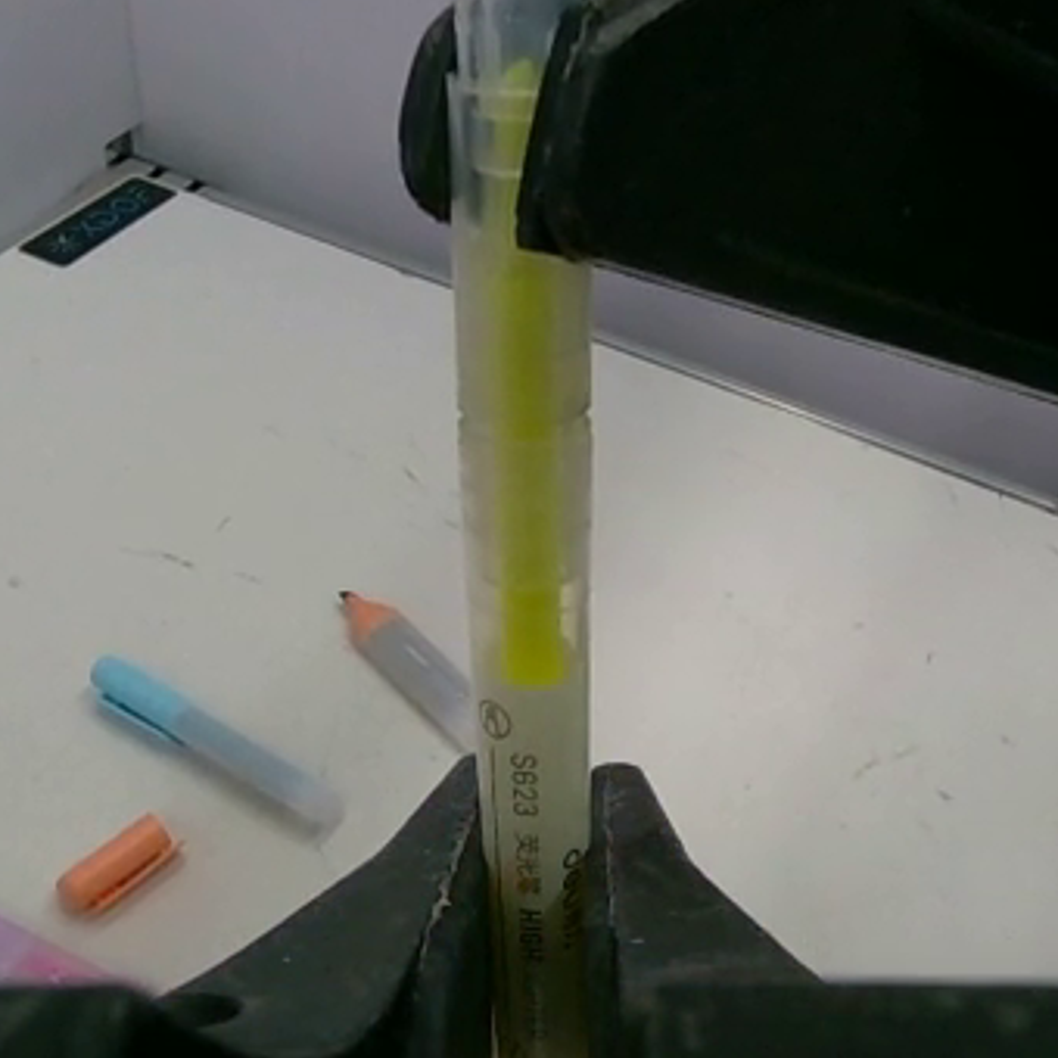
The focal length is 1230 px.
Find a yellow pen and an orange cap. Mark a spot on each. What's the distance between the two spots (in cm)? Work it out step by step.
Yellow pen: at (521, 518), depth ~ 9.3 cm
Orange cap: at (116, 863), depth ~ 43.9 cm
Difference in the image plane ~ 18.8 cm
Depth difference = 43.9 - 9.3 = 34.6 cm
Total distance = sqrt(difference in the image plane**2 + depth difference**2) = sqrt(18.8**2 + 34.6**2) = 39.4 cm
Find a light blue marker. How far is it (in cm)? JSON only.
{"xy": [219, 745], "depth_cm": 48.4}
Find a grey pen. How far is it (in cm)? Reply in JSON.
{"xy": [406, 658], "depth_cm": 53.4}
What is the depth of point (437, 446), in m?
0.644
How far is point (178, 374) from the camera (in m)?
0.651
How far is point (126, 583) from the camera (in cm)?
54.9
